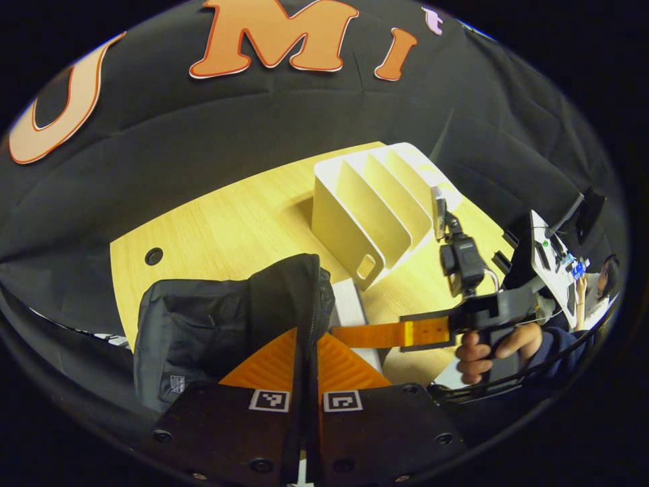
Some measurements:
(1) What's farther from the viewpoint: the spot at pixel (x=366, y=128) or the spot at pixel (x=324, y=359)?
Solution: the spot at pixel (x=366, y=128)
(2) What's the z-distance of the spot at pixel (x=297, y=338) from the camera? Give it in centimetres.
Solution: 12.2 cm
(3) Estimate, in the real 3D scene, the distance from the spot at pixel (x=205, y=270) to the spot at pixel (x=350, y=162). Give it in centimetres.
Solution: 44.1 cm
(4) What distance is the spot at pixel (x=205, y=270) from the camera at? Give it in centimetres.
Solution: 44.6 cm
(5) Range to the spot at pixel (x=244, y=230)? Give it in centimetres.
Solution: 52.9 cm
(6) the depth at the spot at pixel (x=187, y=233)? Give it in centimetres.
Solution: 49.9 cm
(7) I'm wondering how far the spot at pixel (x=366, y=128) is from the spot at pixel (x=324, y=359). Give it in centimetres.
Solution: 88.1 cm
